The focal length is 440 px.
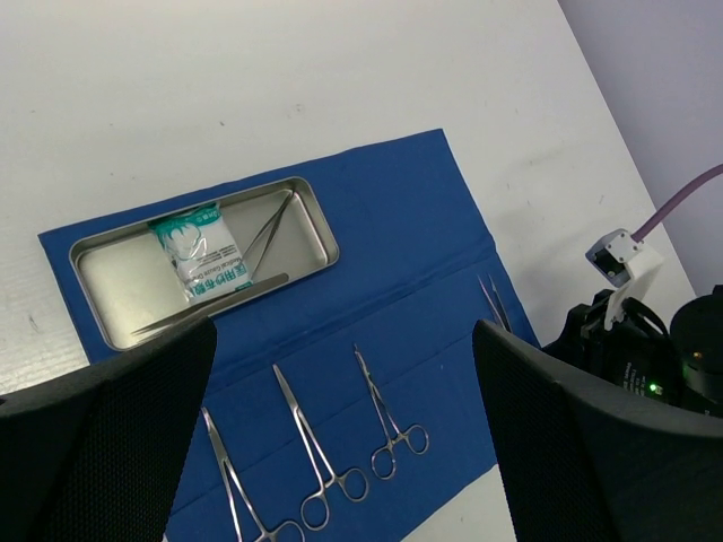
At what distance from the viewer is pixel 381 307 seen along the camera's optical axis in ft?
1.45

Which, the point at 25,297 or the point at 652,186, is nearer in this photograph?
the point at 25,297

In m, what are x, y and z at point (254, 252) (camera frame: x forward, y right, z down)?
(0.396, -0.094, -0.019)

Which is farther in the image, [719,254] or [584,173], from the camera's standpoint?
[719,254]

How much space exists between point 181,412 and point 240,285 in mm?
256

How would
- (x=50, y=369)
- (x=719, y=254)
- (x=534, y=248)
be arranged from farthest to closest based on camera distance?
1. (x=719, y=254)
2. (x=534, y=248)
3. (x=50, y=369)

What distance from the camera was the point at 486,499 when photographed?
0.45 meters

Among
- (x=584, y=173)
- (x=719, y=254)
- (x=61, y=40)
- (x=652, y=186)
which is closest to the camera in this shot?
(x=61, y=40)

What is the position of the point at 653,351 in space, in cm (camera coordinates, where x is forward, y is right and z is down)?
(35.7, 23.9, 6.4)

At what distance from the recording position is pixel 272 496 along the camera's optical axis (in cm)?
35.9

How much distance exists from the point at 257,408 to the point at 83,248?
7.31 inches

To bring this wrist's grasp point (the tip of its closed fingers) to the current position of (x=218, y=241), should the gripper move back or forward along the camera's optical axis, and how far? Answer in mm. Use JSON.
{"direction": "forward", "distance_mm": 213}

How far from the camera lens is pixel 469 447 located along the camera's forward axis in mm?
449

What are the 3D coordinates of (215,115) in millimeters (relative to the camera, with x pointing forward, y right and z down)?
(412, -135, -148)

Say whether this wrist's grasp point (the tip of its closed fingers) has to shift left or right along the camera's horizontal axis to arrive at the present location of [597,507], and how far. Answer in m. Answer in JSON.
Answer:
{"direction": "right", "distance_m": 0.045}

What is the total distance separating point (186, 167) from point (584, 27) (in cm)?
69.9

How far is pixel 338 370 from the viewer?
407mm

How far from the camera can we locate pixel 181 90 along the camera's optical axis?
0.40 meters

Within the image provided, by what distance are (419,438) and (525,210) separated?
31.6 cm

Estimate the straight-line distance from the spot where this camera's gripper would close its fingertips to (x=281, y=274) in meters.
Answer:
0.26

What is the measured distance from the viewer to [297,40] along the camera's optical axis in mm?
470

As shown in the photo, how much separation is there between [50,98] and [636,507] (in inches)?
17.61

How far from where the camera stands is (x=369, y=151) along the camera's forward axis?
47.8 cm

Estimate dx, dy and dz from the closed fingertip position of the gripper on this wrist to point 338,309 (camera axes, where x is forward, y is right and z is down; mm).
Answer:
(271, -15, 17)

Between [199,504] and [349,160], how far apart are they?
0.34m

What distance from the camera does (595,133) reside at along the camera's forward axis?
2.190 feet

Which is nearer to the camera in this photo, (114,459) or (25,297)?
(114,459)
